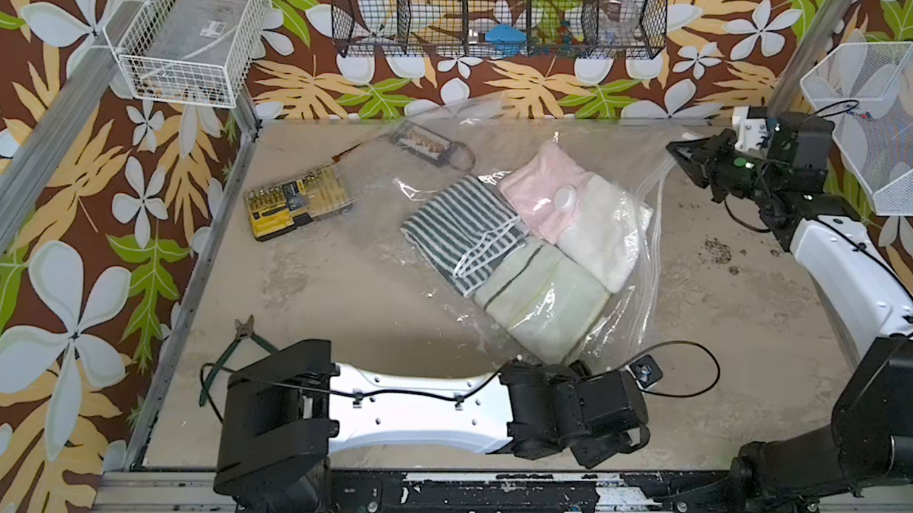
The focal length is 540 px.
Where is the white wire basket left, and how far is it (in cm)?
(181, 25), 89.0 cm
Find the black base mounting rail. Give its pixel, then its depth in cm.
(446, 505), 76.5 cm
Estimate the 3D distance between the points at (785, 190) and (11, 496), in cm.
98.1
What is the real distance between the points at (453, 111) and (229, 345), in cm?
66.1
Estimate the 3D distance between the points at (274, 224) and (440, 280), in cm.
33.6
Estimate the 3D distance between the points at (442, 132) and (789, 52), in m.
0.749
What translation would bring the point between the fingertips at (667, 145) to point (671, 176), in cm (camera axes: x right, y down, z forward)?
-0.1, 4.8, -1.9
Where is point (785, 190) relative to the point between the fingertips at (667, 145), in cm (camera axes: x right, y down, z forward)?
8.5, 6.6, -17.5
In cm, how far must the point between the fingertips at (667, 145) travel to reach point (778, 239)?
24.0
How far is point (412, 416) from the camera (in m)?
0.465
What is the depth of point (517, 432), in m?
0.509
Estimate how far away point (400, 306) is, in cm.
96.4
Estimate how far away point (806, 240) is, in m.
0.594
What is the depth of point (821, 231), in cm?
57.7
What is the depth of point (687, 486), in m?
0.771
